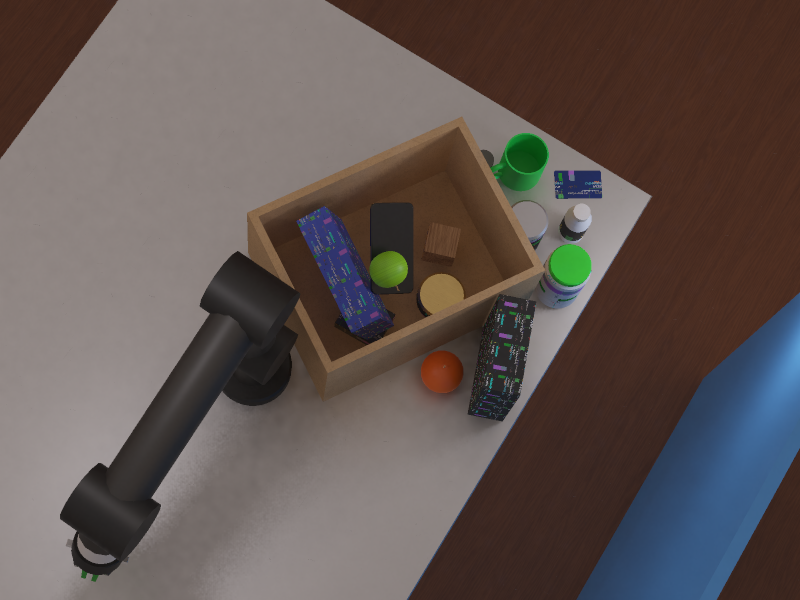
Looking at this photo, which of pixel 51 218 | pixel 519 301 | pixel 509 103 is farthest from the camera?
pixel 509 103

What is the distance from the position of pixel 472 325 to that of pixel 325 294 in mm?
266

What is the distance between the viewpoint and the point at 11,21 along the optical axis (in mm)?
3874

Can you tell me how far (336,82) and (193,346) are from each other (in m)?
0.79

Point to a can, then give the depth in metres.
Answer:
(439, 293), 2.945 metres

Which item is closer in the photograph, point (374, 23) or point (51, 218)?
point (51, 218)

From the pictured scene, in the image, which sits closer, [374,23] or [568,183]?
[568,183]

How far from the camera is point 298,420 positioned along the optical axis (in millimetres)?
2903

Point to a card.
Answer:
[578, 184]

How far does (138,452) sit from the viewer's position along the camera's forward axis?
96.91 inches

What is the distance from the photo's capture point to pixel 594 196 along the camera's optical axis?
3.06 meters

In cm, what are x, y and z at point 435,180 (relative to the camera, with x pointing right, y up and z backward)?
(6.4, 21.5, -303.8)

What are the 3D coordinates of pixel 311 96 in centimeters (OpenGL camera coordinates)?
(-16.1, 37.0, -306.6)

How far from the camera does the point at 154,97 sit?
304.2 centimetres

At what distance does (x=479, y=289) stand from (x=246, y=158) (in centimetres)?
48.0

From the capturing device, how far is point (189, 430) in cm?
247.5

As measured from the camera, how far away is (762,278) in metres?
3.85

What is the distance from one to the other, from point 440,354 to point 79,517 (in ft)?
2.37

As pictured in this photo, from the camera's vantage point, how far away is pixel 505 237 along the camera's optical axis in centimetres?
286.5
